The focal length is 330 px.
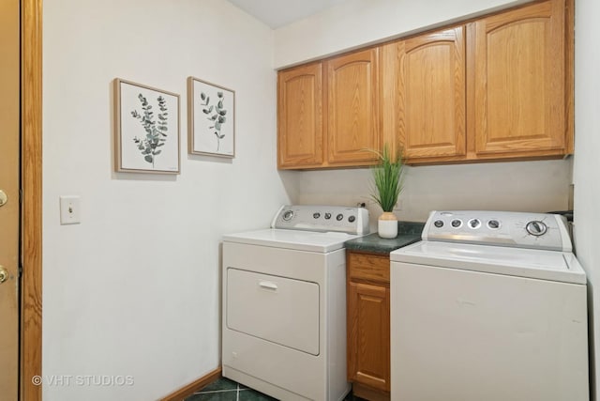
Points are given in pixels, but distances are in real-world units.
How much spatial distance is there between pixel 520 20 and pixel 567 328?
1.46 meters

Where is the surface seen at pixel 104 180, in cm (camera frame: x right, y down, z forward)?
(-91, -9, 153)

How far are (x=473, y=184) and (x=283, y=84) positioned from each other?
152cm

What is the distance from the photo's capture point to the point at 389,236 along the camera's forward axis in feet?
6.49

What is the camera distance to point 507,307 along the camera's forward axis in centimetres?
128

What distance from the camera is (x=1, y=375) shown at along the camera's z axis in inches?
49.6

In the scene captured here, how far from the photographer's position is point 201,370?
1976mm

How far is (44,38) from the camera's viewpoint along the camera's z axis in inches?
52.5

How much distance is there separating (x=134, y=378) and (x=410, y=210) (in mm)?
1893

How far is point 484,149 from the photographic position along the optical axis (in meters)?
1.78

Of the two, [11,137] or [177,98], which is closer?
[11,137]

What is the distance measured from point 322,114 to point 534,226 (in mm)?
1437

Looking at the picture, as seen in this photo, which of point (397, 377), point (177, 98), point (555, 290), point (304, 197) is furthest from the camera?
point (304, 197)

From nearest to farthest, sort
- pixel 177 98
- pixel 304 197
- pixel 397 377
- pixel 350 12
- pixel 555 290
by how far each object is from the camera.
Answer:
pixel 555 290 → pixel 397 377 → pixel 177 98 → pixel 350 12 → pixel 304 197

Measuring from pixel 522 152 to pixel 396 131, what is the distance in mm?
670

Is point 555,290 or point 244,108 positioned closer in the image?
point 555,290

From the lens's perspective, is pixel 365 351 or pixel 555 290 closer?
pixel 555 290

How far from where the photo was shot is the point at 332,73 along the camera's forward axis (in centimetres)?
229

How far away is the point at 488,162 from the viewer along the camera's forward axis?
6.52 ft

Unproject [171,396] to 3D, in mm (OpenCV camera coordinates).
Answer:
(-705, 1071, 1805)

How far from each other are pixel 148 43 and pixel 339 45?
118cm

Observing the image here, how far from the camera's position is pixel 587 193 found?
1241 mm

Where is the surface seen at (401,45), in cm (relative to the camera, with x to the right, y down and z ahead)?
(62, -94, 201)
